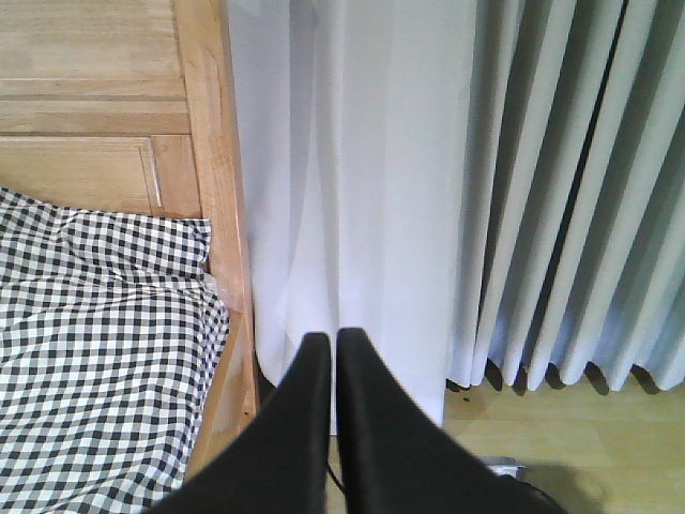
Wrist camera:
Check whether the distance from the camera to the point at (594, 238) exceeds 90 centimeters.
yes
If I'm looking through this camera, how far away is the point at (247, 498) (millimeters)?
61 millimeters
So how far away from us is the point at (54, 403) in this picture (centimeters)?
64.3 centimeters
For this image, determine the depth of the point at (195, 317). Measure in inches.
30.3 inches
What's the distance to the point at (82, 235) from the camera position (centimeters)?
84.8 centimeters
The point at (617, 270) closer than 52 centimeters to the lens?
no
